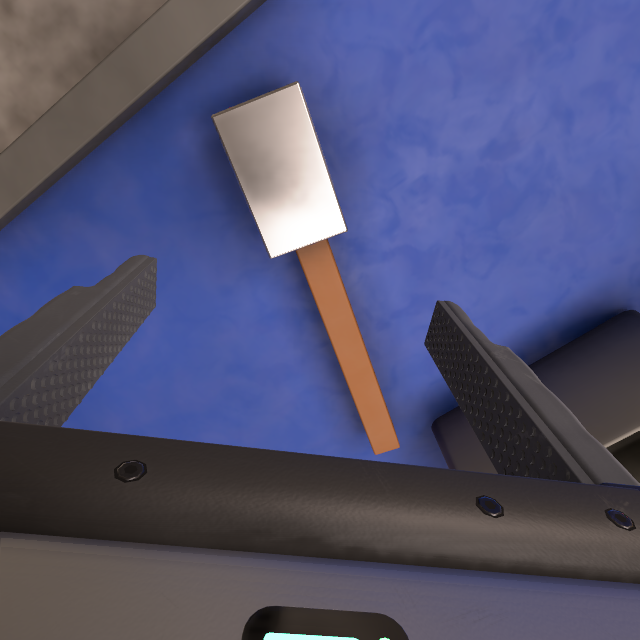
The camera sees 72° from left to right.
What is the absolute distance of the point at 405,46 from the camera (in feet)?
1.05

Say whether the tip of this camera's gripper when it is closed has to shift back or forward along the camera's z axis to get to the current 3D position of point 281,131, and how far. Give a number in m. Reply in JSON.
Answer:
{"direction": "forward", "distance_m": 0.075}

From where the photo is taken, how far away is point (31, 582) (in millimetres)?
50

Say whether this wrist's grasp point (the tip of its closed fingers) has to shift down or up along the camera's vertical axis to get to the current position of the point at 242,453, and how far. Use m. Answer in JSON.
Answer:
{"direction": "down", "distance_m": 0.031}

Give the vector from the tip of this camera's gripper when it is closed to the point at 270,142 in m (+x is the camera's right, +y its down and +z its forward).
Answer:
(-0.022, -0.106, 0.078)

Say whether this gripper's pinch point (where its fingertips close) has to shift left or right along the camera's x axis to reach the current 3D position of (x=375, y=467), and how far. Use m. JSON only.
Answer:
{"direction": "right", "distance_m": 0.020}

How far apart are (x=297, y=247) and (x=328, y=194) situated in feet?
0.14

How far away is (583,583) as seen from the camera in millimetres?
64

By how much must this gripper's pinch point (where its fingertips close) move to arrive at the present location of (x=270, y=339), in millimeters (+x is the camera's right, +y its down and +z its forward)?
(-35, 26, 201)

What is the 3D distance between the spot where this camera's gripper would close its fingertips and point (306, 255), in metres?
0.14

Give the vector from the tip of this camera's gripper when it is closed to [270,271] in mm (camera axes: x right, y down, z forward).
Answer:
(-32, -34, 175)

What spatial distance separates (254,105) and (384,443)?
0.31m

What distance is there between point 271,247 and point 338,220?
0.05 meters

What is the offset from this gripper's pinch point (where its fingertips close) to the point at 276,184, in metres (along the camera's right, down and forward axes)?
(-0.019, -0.083, 0.088)

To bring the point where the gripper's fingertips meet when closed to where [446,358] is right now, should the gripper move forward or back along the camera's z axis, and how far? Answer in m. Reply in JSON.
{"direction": "back", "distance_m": 0.019}

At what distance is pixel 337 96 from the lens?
1.084 ft

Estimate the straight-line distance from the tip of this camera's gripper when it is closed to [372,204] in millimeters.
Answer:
186

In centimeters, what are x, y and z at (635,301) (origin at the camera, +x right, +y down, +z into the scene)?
(29.2, -1.7, 41.0)

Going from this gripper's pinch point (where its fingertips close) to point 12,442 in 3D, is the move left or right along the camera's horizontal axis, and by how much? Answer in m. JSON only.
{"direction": "left", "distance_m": 0.038}

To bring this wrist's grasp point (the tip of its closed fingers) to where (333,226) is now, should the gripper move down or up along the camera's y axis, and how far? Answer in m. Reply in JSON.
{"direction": "up", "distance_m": 0.057}
